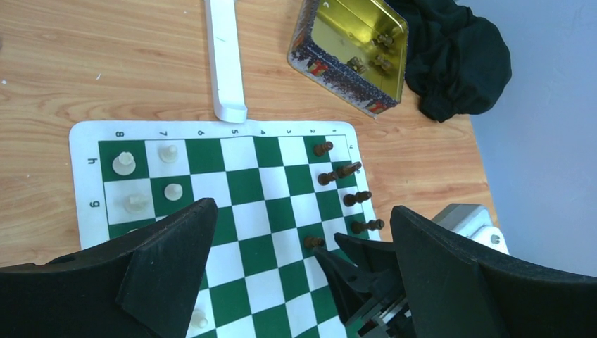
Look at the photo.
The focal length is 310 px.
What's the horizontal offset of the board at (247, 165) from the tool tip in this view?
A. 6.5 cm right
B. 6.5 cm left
B
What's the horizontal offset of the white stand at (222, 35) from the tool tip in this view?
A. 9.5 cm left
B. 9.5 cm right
A
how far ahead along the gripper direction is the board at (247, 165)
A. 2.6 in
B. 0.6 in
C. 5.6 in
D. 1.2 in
C
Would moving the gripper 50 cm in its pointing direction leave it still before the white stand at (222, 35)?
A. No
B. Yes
A
